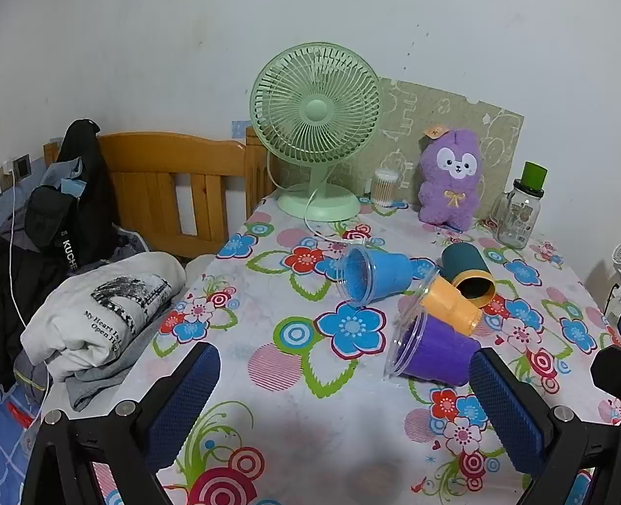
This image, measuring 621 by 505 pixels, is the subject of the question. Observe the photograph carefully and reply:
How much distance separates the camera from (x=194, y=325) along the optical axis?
0.330 meters

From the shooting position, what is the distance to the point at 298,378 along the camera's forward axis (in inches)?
11.06

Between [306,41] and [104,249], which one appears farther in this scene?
[104,249]

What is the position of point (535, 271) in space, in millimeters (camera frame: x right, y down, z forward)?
(438, 36, 467)

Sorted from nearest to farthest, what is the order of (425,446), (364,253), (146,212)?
(425,446) < (364,253) < (146,212)

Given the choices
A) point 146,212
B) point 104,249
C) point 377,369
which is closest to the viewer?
point 377,369

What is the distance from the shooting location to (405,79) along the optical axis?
1.806 feet

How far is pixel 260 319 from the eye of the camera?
349 millimetres

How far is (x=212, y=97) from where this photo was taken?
2.113ft

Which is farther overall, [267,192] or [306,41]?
[267,192]

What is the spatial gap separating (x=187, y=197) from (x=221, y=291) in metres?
0.511

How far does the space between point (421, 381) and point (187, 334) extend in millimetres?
264

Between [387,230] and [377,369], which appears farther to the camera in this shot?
[387,230]

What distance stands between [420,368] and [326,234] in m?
0.322

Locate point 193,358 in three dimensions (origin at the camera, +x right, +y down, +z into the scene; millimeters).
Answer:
(-42, 37, 97)

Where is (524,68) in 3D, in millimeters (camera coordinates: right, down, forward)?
(471, -430, 455)

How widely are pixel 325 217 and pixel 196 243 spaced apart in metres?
0.448

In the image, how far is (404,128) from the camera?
1.994ft

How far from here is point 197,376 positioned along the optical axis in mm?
93

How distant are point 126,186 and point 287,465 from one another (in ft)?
2.894

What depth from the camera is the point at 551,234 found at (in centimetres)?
63.2

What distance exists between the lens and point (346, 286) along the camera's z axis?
0.403 meters

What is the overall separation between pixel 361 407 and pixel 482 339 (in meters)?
0.190
